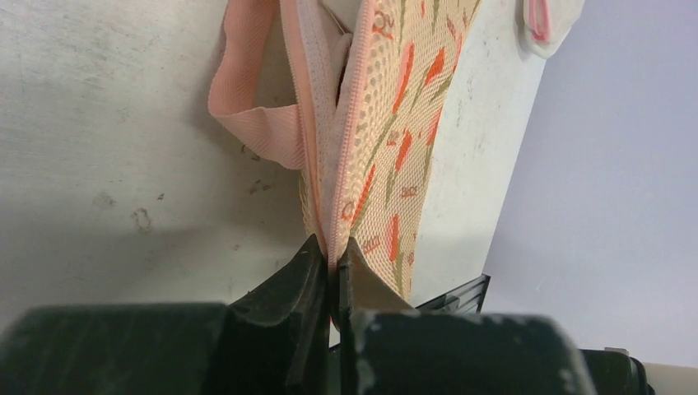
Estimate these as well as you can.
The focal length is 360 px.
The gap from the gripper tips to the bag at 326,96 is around 2.5 inches.
